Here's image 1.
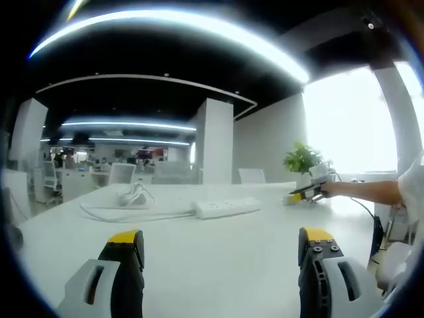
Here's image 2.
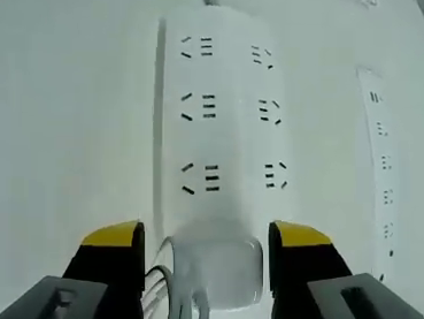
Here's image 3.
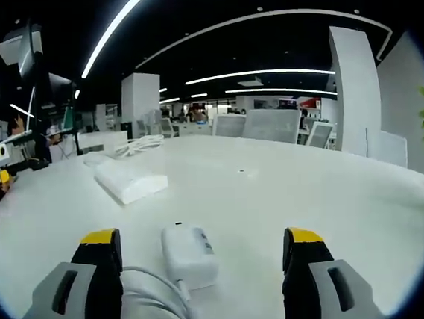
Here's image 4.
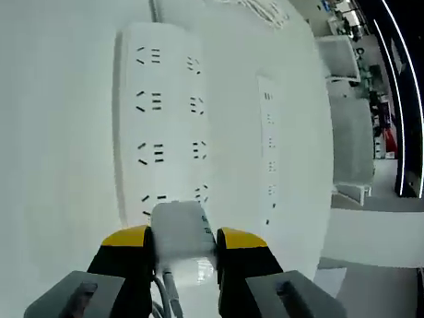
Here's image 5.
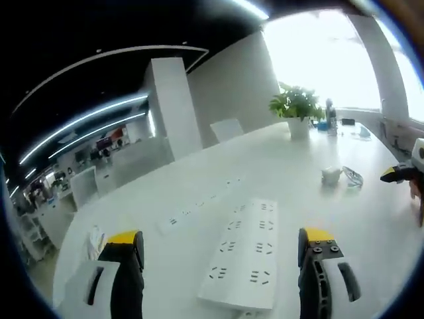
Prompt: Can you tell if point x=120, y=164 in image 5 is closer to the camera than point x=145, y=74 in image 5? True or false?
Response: true

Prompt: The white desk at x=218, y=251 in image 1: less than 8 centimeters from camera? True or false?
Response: false

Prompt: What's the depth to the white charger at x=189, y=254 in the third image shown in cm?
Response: 8.6 centimeters from the camera.

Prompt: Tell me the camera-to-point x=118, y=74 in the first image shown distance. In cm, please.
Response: The depth is 178.7 centimeters.

